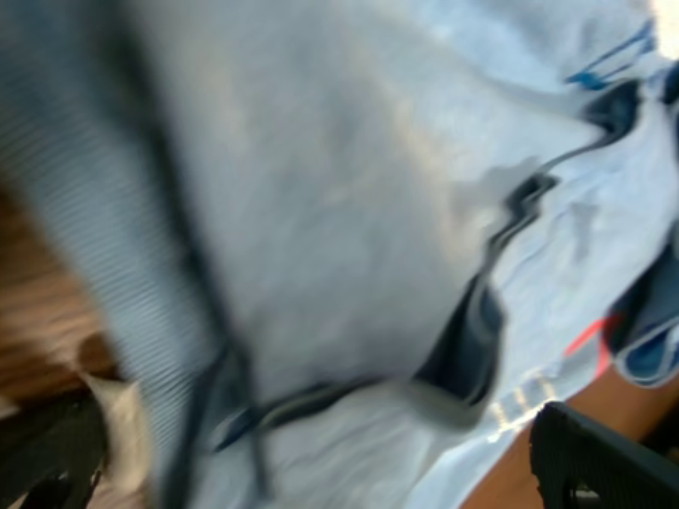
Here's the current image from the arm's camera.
camera-to-spot at (607, 88) distance	15.5 centimetres
distance from camera to the spot at (115, 144)	8.0 centimetres
shallower of the spot at (532, 167) and the spot at (531, 480)	the spot at (532, 167)
the spot at (341, 276) z-depth	8.9 centimetres
estimated depth of the spot at (280, 311)	8.5 centimetres
the spot at (341, 276) ↔ the spot at (280, 311) distance	1.4 centimetres
depth of the spot at (664, 375)	23.6 centimetres
the spot at (607, 88) distance from the spot at (115, 144)	15.3 centimetres
